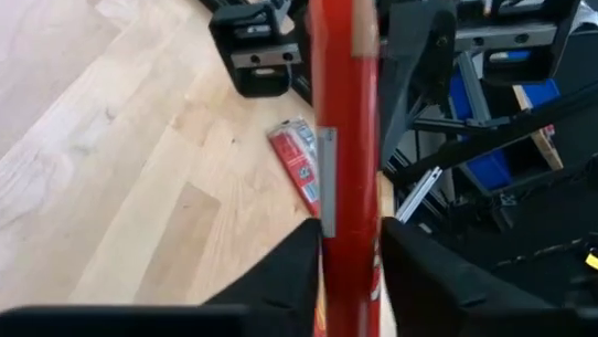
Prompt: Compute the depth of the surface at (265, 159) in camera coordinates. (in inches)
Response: The camera is 20 in from the surface at (265, 159).

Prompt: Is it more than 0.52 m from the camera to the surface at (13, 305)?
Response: Nope

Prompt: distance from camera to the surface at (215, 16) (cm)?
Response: It's about 20 cm away.

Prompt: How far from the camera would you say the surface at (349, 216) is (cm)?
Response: I'd estimate 9 cm.

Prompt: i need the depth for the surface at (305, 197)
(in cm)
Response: 53 cm from the camera.

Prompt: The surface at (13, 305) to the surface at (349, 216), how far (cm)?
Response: They're about 28 cm apart.

